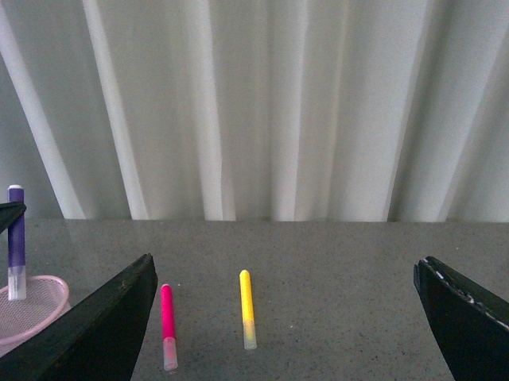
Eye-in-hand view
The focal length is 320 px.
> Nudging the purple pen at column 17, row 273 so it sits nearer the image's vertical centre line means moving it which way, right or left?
right
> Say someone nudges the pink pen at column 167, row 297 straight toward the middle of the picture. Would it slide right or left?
right
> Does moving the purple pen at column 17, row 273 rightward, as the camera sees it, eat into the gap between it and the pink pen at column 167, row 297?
yes
